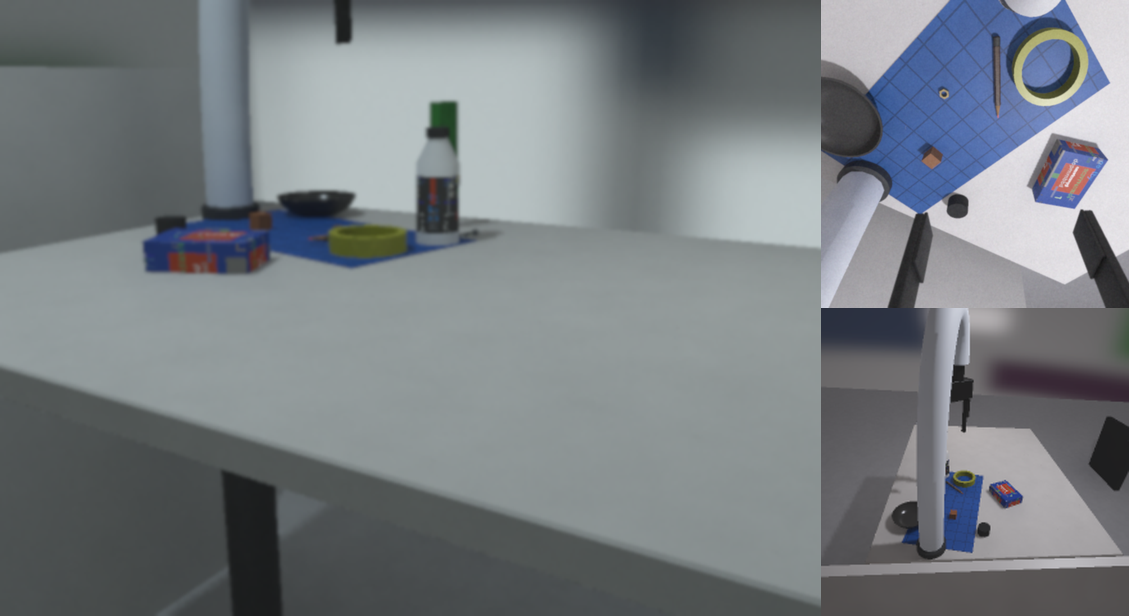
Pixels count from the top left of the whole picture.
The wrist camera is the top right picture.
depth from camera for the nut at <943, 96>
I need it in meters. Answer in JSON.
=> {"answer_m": 0.337}
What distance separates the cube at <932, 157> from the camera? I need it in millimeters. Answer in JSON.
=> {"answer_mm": 376}
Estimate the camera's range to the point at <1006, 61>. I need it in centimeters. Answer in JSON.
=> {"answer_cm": 31.0}
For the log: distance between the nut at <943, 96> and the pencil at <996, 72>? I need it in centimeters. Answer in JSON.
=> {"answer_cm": 8.5}
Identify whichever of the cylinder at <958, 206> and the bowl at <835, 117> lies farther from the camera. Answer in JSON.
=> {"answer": "cylinder"}
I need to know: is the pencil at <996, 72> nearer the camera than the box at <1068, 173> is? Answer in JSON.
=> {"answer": true}
